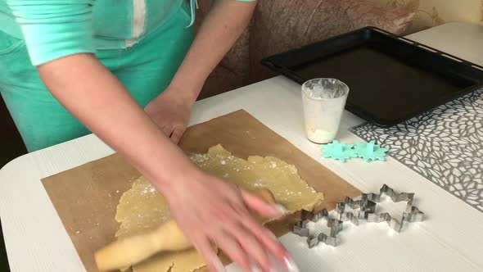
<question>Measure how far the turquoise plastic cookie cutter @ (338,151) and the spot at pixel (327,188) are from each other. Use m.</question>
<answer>0.089</answer>
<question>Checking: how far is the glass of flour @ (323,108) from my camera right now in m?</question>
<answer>1.159</answer>
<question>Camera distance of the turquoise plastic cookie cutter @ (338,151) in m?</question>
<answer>1.164</answer>
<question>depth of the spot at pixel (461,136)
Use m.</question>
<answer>1.201</answer>
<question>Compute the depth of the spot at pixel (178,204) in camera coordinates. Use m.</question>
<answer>0.930</answer>
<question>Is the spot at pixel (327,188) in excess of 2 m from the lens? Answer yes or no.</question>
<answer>no</answer>
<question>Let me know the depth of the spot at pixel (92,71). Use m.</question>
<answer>0.990</answer>
